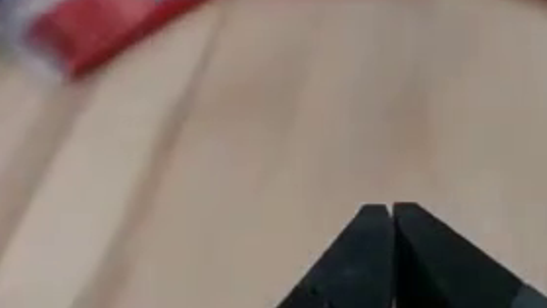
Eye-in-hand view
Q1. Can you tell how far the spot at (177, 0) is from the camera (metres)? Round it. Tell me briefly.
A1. Roughly 0.33 m.

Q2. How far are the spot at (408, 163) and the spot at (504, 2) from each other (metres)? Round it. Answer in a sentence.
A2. The distance is about 0.14 m.

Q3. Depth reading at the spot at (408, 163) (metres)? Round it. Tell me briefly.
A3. Approximately 0.27 m.

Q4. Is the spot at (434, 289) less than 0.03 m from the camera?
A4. no

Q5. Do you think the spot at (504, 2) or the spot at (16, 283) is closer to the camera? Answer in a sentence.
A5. It's the spot at (16, 283).

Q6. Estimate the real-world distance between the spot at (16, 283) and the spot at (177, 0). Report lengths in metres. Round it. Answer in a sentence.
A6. I get 0.16 m.

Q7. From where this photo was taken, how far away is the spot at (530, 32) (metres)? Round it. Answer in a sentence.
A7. The depth is 0.33 m.

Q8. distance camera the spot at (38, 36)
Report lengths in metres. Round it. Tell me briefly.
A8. Estimated at 0.31 m.

